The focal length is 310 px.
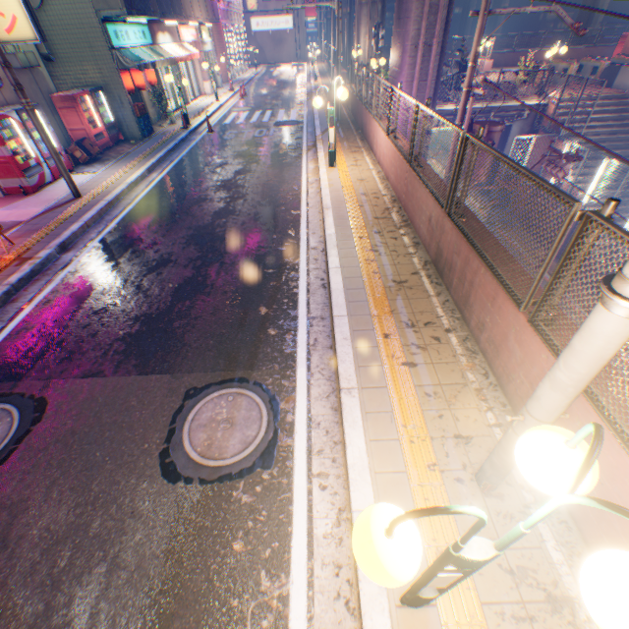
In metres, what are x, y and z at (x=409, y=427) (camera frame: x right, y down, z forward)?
(1.08, 1.29, 3.60)

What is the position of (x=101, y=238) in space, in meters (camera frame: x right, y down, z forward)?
(-5.38, -1.93, 7.95)

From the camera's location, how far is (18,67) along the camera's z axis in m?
10.4

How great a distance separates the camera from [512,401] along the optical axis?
143 inches

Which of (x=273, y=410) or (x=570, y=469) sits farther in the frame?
(x=273, y=410)

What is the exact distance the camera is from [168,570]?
290 cm

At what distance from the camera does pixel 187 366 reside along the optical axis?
185 inches

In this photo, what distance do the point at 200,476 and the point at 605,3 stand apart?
63027 millimetres

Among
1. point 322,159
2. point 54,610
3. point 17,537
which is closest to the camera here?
point 54,610

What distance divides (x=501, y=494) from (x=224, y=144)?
15748 millimetres

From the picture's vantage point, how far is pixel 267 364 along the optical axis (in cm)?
466

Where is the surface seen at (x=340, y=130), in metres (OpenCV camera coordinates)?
(1.19, -8.40, 14.34)

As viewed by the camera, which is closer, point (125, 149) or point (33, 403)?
point (33, 403)

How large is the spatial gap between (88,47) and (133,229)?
10557mm

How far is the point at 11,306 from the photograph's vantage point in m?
6.00

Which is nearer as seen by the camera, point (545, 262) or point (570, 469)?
point (570, 469)

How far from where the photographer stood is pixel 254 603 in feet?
8.86

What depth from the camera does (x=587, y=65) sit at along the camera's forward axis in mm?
18812

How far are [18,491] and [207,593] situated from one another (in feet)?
8.19

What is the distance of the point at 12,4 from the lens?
9062mm

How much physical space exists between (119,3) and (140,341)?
1466 centimetres

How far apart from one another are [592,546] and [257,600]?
286 cm

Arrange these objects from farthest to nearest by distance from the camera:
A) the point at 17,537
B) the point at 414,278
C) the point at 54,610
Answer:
the point at 414,278 > the point at 17,537 > the point at 54,610
